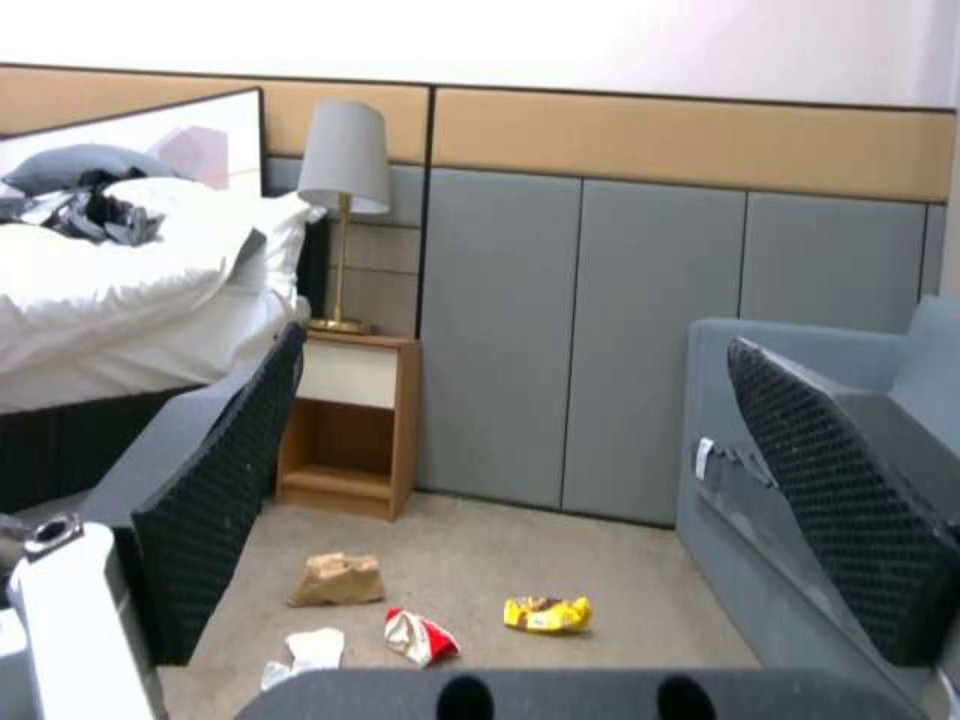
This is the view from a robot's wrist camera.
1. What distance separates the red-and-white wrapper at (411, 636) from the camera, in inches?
About 37.5 in from the camera.
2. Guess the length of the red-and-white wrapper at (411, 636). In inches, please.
Probably 5.3 in.
